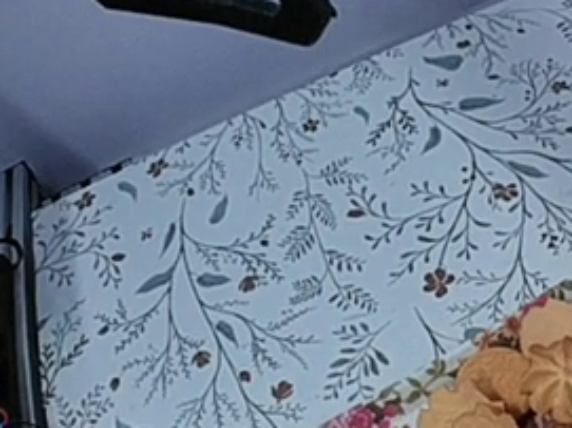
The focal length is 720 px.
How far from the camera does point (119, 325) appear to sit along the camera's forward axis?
17.63 inches

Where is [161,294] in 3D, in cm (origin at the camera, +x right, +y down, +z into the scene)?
(-8.0, 5.1, 45.6)

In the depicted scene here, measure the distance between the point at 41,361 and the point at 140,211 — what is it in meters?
0.13

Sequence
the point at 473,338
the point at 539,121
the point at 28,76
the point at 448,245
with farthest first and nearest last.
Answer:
the point at 28,76 > the point at 539,121 > the point at 448,245 > the point at 473,338

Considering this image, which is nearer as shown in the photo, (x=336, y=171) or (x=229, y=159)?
(x=336, y=171)

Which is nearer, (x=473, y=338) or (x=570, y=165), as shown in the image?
(x=473, y=338)

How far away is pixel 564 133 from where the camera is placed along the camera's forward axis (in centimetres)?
43.8

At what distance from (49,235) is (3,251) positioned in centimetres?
4.2

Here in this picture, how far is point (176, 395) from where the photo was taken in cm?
39.9

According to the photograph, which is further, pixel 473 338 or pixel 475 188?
pixel 475 188

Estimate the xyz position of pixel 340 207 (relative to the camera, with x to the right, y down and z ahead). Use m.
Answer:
(0.035, -0.004, 0.459)

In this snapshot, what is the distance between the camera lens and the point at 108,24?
565 millimetres

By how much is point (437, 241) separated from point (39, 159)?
1.248 ft

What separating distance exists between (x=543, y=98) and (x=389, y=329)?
0.676 ft

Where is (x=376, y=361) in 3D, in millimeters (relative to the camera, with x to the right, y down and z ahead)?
(46, 78, 372)

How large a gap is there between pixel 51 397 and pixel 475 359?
25.6 centimetres

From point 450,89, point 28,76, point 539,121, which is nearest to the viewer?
point 539,121

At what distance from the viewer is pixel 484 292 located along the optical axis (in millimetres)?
379

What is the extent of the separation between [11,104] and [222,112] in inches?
7.48

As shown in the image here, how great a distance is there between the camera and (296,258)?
1.449 ft

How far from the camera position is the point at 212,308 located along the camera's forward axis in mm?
434

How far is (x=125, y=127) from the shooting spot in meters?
0.63

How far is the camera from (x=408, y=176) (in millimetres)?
458
